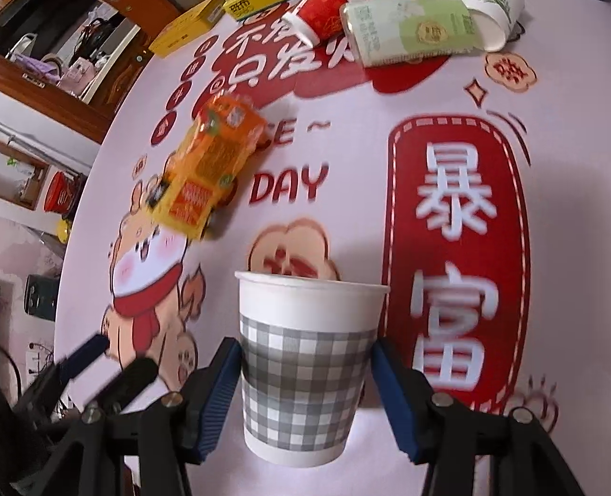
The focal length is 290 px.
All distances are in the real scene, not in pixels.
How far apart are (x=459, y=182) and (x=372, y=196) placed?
6.2 centimetres

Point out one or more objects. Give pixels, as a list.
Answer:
- round printed tablecloth (589, 179)

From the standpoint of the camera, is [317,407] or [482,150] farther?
[482,150]

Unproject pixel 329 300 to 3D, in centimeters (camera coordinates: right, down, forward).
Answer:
(0.8, 1.8, 10.0)

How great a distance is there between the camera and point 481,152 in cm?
16.7

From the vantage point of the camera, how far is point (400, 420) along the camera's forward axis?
0.08 meters

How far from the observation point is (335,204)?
0.675 feet

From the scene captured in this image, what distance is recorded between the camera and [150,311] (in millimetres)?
268

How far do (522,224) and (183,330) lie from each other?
0.28m

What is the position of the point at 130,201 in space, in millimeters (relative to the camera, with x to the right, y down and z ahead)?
(-246, -69, 351)

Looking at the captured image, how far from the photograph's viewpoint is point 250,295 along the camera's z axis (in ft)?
0.36

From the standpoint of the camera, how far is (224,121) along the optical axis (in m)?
0.21

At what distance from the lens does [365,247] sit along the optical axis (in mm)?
187

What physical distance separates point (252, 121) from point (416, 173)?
135 mm

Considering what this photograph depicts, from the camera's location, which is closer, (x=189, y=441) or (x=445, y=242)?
(x=189, y=441)

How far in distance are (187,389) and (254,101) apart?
11.44 inches

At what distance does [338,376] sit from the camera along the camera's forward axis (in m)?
0.10

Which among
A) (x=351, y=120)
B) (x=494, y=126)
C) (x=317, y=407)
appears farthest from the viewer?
(x=351, y=120)
